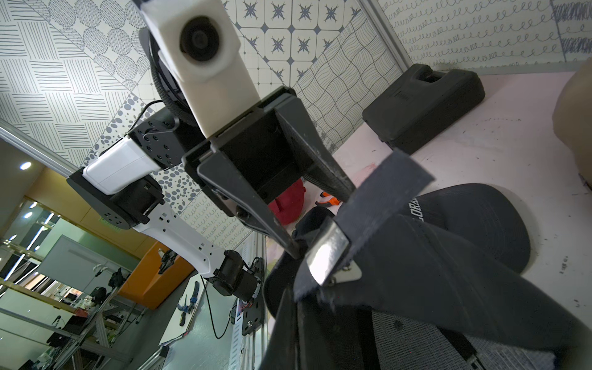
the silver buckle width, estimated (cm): 1.2
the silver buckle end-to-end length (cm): 2.1
